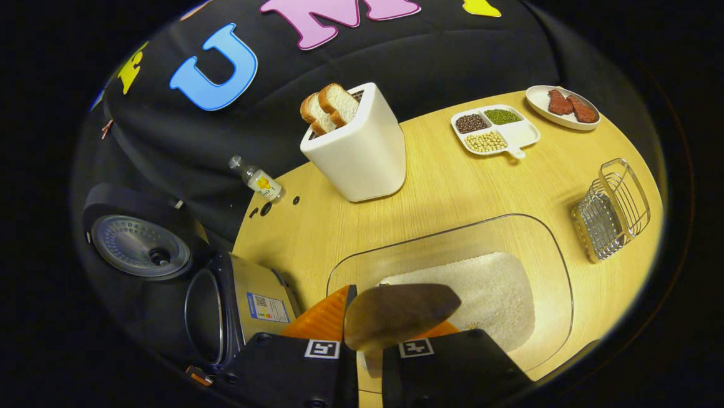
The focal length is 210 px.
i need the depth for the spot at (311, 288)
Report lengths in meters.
0.316 m
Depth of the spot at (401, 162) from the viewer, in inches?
12.9 in
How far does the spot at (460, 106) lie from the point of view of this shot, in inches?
16.4 in
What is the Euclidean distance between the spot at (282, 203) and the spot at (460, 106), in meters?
0.572 m
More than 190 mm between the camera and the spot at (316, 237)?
yes
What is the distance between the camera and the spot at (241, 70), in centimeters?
35.4 cm
